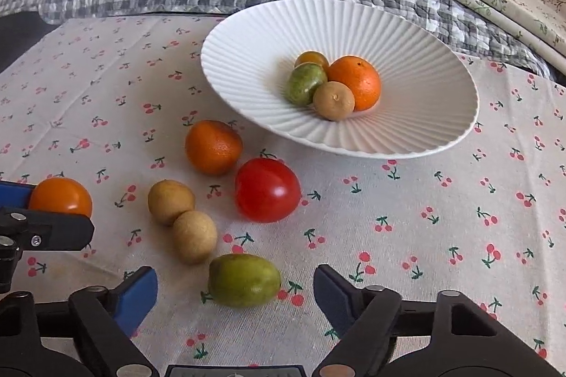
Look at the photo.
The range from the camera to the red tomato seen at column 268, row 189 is 188 mm.
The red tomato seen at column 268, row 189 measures 38 mm across.
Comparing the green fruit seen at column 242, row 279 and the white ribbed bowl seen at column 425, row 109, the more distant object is the white ribbed bowl.
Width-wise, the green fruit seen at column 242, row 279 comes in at 35 mm.
